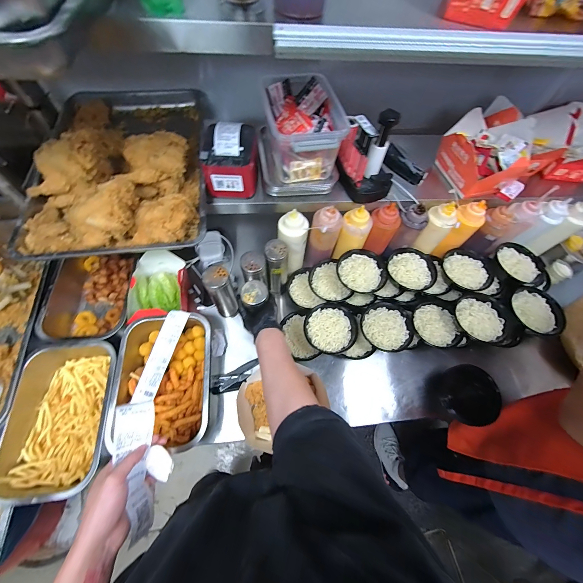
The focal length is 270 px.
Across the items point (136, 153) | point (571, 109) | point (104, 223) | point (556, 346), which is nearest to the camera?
point (104, 223)

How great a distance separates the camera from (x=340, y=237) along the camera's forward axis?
2.580 ft

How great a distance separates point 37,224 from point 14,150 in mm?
651

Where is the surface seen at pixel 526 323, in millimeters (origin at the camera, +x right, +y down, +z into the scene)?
(620, 85, 707)

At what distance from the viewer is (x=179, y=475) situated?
1.256 meters

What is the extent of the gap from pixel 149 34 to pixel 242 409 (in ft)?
2.291

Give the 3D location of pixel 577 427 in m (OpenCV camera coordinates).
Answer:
(0.429, 0.203, 0.401)

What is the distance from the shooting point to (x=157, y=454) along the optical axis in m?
0.445

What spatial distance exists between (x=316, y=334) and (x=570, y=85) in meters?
1.033

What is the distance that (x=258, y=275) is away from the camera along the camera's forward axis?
679mm

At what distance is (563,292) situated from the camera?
101.4 cm

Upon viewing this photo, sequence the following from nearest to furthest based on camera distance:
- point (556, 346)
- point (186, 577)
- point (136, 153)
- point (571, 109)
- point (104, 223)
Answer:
1. point (186, 577)
2. point (104, 223)
3. point (136, 153)
4. point (571, 109)
5. point (556, 346)

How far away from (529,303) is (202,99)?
3.712ft

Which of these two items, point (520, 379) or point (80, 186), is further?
point (520, 379)

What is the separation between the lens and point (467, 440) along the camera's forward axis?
29.06 inches

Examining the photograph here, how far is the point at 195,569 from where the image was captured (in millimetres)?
274

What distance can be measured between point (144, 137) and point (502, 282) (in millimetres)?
1017

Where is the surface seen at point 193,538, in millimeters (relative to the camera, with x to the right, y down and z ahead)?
(-119, 300, 326)

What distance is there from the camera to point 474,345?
80.3cm

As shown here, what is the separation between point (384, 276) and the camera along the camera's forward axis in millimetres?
749

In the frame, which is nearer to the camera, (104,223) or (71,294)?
(104,223)

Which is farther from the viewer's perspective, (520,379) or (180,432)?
(520,379)

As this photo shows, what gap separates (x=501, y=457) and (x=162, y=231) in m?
0.910
